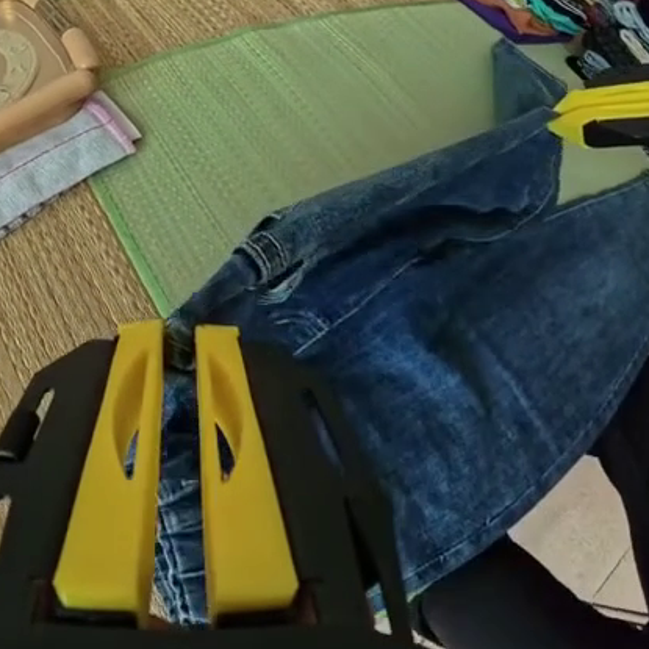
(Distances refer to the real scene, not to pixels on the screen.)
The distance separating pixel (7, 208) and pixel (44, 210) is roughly 51 mm.
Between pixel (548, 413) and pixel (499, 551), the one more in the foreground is pixel (499, 551).
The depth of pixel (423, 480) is 493 mm.
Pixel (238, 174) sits 595 mm from the camera.
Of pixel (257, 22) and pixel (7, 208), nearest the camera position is pixel (7, 208).
